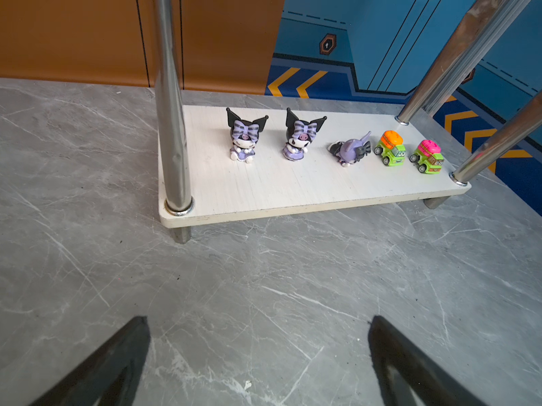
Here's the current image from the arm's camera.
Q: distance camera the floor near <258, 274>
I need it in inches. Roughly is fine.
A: ~11 in
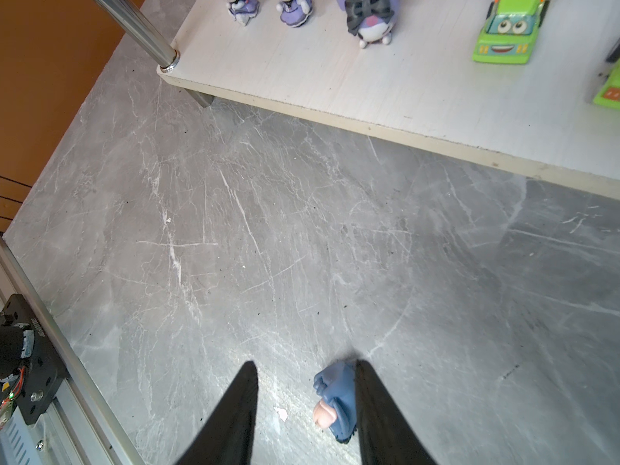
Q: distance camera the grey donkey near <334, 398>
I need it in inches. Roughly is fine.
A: ~7 in
